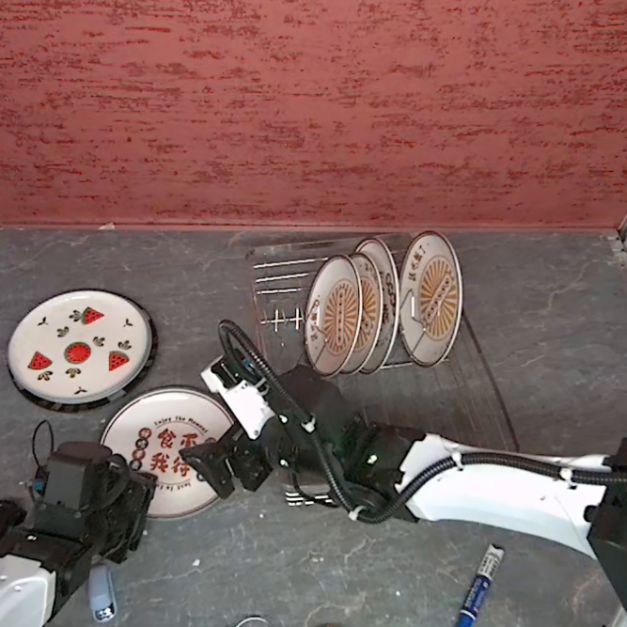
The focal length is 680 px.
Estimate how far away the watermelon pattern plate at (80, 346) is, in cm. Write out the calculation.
Real size ~ 22.1 cm
Edges: (7, 346), (154, 346)
Apparent size = 154 - 7 = 147 px
Depth = focal length * real size / apparent size = 680 * 22.1 / 147 = 102.2 cm
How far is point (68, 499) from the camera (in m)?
0.688
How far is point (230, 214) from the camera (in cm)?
126.5
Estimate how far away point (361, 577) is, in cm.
85.4
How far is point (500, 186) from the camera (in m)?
1.208
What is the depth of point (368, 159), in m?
1.156
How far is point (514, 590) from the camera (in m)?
0.846
